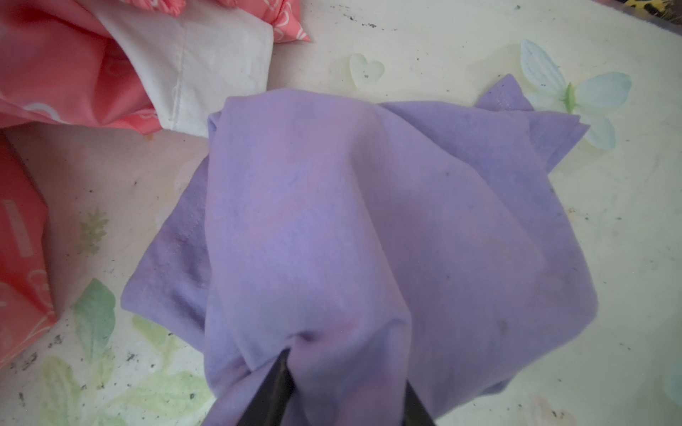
**Question:** Find the depth of the pink cloth located at 67,74.
**Answer:** 10.6 centimeters

**Question:** Depth difference? the spot at pixel 612,95 vs. the spot at pixel 70,231.
**Answer:** 3.0 centimeters

**Question:** When you look at this picture and think about how far things are from the camera, which would you say is nearer, the spot at pixel 416,147 or the spot at pixel 191,341?
**Answer:** the spot at pixel 416,147

**Question:** If I'm looking through this camera, how far away is the spot at pixel 122,106?
**Answer:** 12.7 centimeters

**Question:** Measure the spot at pixel 70,231 to the pink cloth located at 67,74, straight line.
**Answer:** 13.9 centimeters

**Question:** need distance the spot at pixel 191,341 to the spot at pixel 122,106
**Answer:** 14.1 centimeters

**Question:** How much farther from the viewer is the spot at pixel 71,71 than the spot at pixel 306,217?
**Answer:** 2.1 centimeters

**Question:** Compute the norm of the vector from the spot at pixel 71,71 to the spot at pixel 416,147.
**Answer:** 16.7 centimeters

